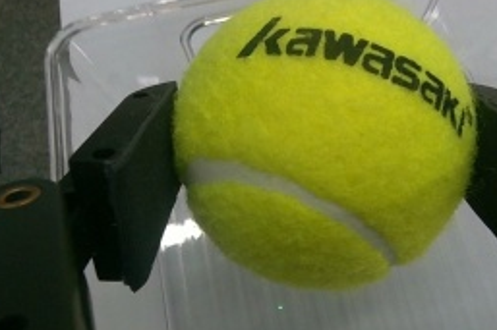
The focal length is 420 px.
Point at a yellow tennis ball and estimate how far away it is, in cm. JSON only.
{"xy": [325, 136], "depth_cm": 7.6}
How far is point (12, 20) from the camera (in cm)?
99.3
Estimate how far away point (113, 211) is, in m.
0.075
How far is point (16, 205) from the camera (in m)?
0.072
